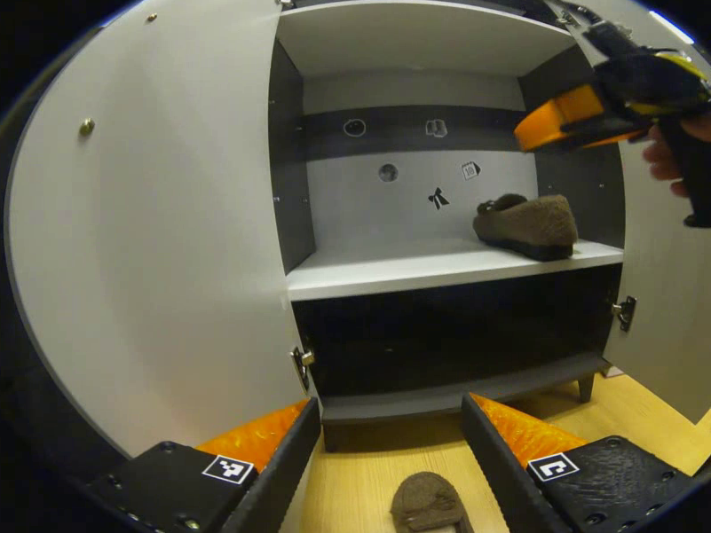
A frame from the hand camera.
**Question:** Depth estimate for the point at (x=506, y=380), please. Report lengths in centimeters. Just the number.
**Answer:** 32.8

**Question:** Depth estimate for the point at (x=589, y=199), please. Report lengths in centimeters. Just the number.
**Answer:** 33.9

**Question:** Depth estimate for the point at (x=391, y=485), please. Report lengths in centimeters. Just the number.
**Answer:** 28.7

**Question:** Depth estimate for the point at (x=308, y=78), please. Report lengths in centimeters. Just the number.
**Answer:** 48.9

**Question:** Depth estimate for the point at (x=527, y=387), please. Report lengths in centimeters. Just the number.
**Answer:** 30.1

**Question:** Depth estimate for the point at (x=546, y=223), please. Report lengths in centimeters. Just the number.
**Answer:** 28.0

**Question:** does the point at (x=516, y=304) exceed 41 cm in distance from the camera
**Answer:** yep

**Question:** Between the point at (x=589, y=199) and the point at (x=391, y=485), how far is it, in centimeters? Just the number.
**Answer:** 60.0

